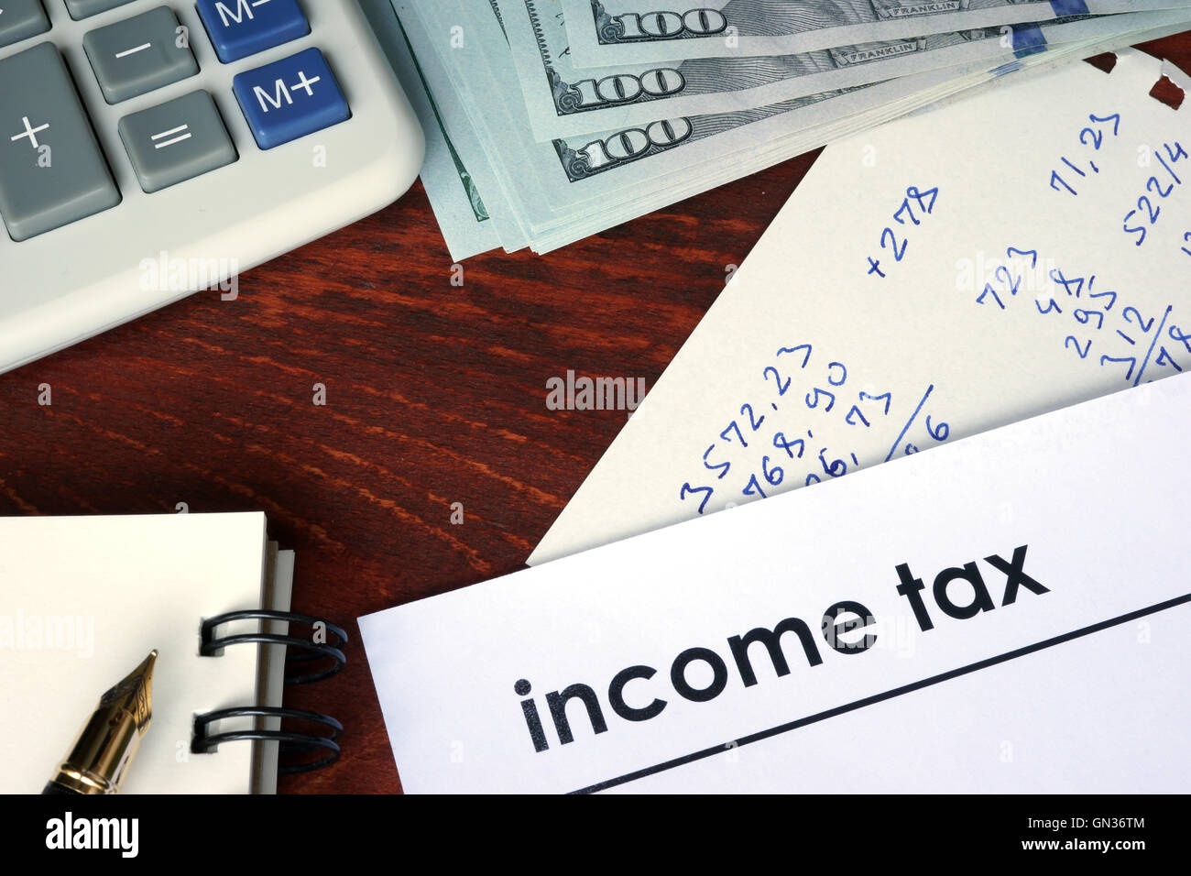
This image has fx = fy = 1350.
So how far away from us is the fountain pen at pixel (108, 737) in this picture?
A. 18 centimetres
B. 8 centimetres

A.

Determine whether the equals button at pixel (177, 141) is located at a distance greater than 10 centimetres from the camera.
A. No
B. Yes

B.

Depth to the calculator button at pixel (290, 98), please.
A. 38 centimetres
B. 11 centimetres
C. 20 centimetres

C.

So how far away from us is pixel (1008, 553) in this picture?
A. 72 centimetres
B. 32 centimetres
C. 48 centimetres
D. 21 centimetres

D.

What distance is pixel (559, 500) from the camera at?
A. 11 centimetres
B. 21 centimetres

B.

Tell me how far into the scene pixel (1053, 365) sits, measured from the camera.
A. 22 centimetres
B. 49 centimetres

A.

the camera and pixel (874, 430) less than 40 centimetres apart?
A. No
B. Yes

B.

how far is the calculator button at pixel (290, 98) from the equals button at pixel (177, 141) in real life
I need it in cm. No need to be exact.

2 centimetres

